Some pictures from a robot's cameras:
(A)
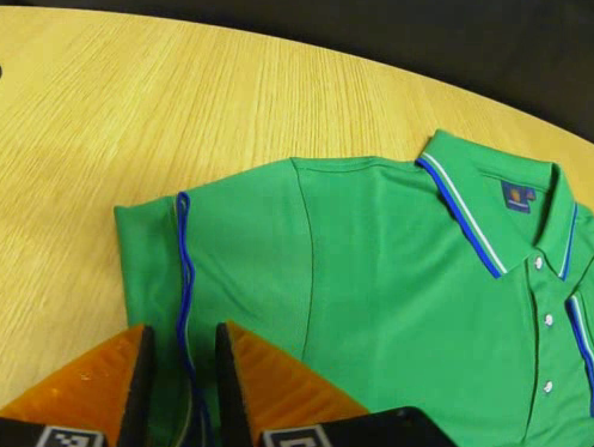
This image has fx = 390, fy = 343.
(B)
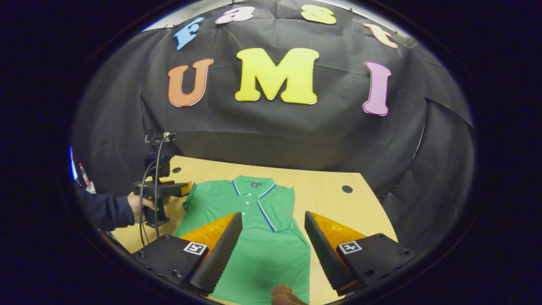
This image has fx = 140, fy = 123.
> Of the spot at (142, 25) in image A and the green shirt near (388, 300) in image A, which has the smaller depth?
The green shirt near (388, 300) in image A.
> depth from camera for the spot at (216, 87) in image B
528 mm.
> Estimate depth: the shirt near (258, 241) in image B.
314 mm.
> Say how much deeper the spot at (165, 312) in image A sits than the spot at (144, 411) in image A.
54 mm.
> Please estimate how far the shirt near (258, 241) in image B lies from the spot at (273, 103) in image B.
577 mm.
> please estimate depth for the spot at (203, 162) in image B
689 mm.
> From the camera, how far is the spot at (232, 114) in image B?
583 mm.
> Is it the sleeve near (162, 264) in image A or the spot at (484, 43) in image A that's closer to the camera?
The sleeve near (162, 264) in image A.
